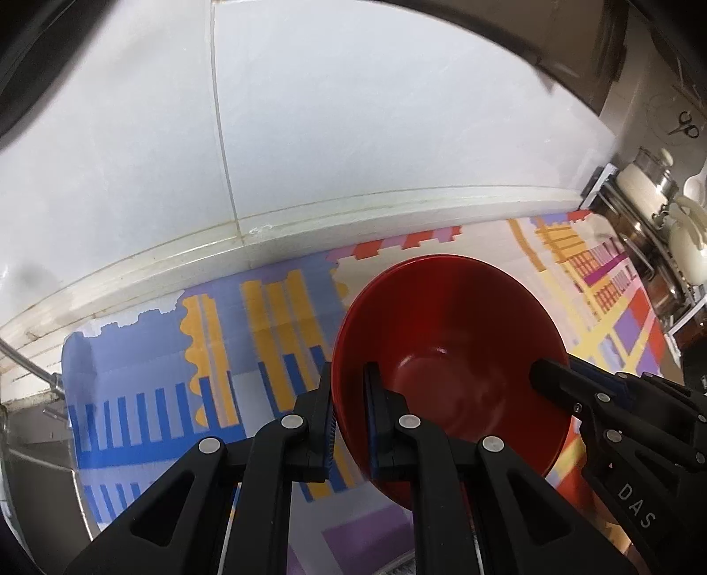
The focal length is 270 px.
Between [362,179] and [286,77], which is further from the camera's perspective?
[362,179]

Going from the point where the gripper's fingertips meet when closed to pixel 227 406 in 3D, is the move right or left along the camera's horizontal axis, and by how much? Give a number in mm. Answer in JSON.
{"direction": "left", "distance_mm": 95}

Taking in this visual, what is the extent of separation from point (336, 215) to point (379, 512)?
258 mm

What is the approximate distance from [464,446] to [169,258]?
0.251m

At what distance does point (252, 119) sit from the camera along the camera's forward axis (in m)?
0.149

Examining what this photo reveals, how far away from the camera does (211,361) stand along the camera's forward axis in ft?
0.659

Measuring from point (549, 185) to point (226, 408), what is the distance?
57.3 cm

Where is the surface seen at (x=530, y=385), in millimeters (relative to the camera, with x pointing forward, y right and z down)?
(113, 93, 44)

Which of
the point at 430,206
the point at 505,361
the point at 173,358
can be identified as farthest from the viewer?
the point at 430,206

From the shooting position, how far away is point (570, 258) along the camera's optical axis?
0.350m

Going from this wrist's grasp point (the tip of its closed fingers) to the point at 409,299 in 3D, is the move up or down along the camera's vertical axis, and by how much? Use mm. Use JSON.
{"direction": "up", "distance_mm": 35}

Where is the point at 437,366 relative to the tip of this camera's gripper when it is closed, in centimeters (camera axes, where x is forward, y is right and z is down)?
(1.8, 5.1, 0.3)

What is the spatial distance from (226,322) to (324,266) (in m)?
0.106

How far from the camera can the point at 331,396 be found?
0.087 metres

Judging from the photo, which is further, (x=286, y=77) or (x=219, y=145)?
(x=219, y=145)

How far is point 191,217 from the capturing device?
0.622 feet

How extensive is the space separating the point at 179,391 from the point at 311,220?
0.634ft

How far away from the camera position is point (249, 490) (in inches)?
1.82

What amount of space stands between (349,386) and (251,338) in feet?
0.461

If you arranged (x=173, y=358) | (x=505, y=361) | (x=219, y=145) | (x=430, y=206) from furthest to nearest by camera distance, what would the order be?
1. (x=430, y=206)
2. (x=173, y=358)
3. (x=219, y=145)
4. (x=505, y=361)

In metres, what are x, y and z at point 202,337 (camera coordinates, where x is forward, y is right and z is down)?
(0.208, -0.128, 0.032)

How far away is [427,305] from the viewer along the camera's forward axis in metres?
0.141

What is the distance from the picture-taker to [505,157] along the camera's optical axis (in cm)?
27.1

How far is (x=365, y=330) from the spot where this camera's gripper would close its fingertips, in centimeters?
2.6

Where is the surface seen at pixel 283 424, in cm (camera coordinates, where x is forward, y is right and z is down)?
(7.1, -1.9, 3.6)

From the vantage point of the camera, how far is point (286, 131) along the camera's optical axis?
0.168 metres

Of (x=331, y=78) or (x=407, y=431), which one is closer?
(x=407, y=431)
